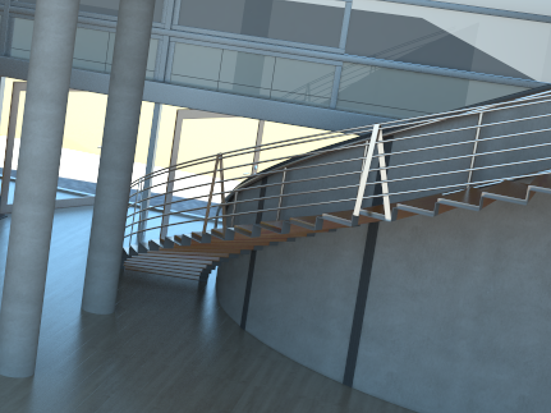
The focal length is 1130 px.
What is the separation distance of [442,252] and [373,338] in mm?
1143

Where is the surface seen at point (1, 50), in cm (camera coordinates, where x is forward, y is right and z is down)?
(1650, -407, -232)

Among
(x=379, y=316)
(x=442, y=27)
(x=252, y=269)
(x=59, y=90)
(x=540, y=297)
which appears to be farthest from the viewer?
(x=442, y=27)

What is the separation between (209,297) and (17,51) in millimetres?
5252

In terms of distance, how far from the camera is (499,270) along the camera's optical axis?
1068 centimetres

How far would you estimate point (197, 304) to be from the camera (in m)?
13.5

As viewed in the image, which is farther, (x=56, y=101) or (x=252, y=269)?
(x=252, y=269)

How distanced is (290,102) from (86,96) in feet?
11.8

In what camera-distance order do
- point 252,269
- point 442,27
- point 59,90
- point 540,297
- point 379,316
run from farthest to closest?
1. point 442,27
2. point 252,269
3. point 379,316
4. point 540,297
5. point 59,90

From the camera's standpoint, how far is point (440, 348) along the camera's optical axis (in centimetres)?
1099

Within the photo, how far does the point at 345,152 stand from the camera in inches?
450

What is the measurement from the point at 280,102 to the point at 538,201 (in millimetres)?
5724

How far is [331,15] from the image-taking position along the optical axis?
1558cm

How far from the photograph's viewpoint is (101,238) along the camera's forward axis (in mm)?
12333

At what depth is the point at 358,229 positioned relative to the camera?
11.4m

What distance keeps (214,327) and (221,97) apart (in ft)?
13.5

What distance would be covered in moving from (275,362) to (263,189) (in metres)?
1.90

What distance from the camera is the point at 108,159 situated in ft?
40.0

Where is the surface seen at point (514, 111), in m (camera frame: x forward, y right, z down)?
(10.45, 2.13, -0.86)

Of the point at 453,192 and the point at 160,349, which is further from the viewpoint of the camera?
the point at 160,349

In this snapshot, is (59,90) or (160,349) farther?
(160,349)

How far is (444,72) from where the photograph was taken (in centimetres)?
1554

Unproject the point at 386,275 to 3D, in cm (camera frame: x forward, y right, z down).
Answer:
(1120, 106, 66)
